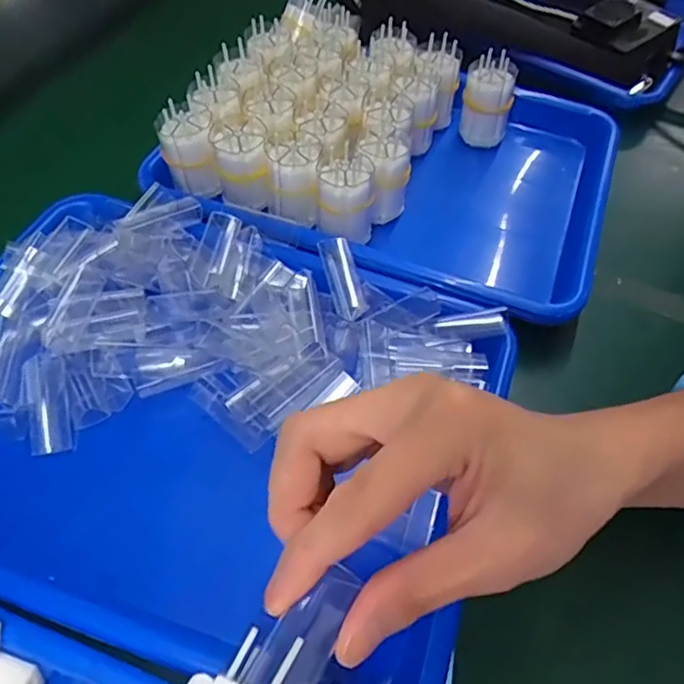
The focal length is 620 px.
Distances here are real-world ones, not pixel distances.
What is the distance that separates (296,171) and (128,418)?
0.189m

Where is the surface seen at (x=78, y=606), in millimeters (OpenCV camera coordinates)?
(-118, 119, 285)

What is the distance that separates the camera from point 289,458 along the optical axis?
0.216 meters

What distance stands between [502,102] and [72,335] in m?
0.357

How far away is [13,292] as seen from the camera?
1.262 ft

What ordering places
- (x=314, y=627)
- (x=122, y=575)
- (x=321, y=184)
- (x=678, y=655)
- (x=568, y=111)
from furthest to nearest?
(x=568, y=111) > (x=678, y=655) > (x=321, y=184) > (x=122, y=575) > (x=314, y=627)

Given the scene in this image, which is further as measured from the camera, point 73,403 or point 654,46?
point 654,46

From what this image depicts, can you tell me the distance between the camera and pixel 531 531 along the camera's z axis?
0.213 m

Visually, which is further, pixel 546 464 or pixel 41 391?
pixel 41 391

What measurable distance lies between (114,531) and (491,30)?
0.562 meters

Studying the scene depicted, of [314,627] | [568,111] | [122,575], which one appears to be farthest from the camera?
[568,111]

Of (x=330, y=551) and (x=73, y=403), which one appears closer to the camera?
(x=330, y=551)

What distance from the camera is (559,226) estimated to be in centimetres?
48.0

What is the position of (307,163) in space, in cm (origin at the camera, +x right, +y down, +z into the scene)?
(-2.3, -12.0, 41.0)

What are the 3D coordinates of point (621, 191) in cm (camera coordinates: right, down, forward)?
(26.7, -14.3, 57.6)

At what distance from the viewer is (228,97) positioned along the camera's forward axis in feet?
1.500

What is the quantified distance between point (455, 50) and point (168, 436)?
0.373 metres

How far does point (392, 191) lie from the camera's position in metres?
0.440

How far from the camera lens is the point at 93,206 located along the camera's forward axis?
0.437 meters

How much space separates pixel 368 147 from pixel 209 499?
0.822 feet

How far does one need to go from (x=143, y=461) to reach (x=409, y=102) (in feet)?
1.023

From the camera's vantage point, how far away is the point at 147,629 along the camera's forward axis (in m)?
0.282

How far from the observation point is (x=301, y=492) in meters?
0.215
